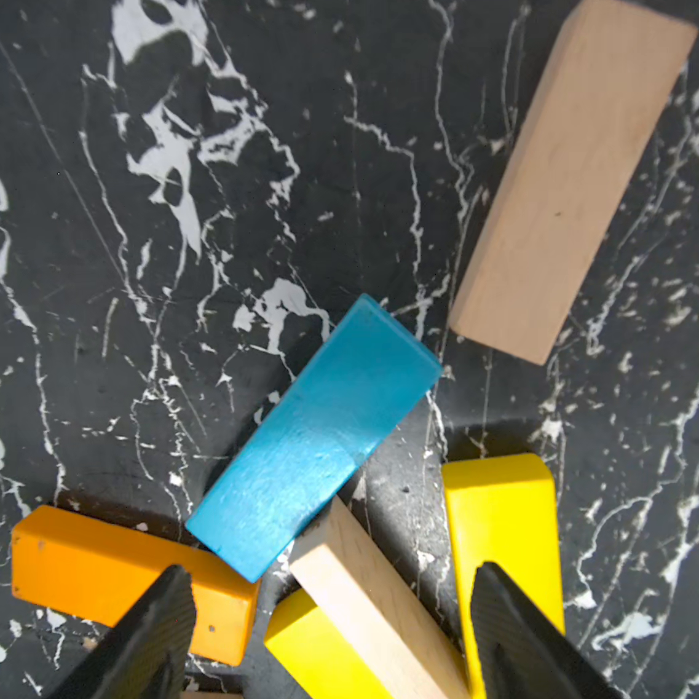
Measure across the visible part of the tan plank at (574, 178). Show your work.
Actual span ~ 2.7 cm
Opposite edges: (513, 151), (620, 199)
Span in the image = sqrt((620 - 513)**2 + (199 - 151)**2) = 117 px
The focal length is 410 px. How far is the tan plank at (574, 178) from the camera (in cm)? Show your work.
Distance from the camera = focal length * actual span / span in the image = 410 * 2.7 / 117 = 9.5 cm
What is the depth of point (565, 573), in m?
0.136
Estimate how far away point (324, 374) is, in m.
0.112
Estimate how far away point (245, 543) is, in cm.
12.5
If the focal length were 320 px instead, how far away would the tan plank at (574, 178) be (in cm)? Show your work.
Distance from the camera = focal length * actual span / span in the image = 320 * 2.7 / 117 = 7.4 cm
